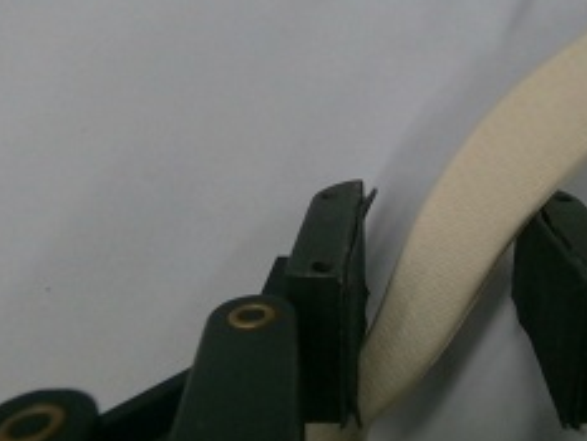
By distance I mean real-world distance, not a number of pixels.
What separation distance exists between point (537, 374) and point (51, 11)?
150mm

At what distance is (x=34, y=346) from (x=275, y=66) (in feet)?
0.266

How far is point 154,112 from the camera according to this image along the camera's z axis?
5.43 inches

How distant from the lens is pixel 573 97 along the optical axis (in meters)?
0.074

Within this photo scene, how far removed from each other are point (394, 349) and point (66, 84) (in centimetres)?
11.0

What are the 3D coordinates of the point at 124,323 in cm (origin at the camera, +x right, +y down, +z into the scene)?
(-3.5, 2.2, 12.3)

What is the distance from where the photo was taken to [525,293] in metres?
0.086

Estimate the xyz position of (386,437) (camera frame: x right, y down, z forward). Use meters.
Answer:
(0.017, 0.040, 0.101)

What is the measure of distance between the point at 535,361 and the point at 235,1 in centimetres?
11.2

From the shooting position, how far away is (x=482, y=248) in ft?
0.260

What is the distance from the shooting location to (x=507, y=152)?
7.7 cm

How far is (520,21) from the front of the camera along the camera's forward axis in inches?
4.77

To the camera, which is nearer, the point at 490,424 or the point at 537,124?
the point at 537,124

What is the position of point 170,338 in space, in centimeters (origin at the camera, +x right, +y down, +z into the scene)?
(-2.5, 2.4, 11.9)

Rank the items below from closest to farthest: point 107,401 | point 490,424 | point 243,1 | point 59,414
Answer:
1. point 59,414
2. point 490,424
3. point 107,401
4. point 243,1

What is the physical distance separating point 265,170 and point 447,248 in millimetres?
56

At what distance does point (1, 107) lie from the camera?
149mm

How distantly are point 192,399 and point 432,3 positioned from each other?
4.28 inches

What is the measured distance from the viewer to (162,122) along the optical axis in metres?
0.137

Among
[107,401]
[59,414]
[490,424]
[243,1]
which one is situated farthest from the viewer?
[243,1]

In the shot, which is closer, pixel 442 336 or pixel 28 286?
pixel 442 336

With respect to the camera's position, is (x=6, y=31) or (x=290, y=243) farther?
(x=6, y=31)

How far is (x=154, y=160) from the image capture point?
134 millimetres
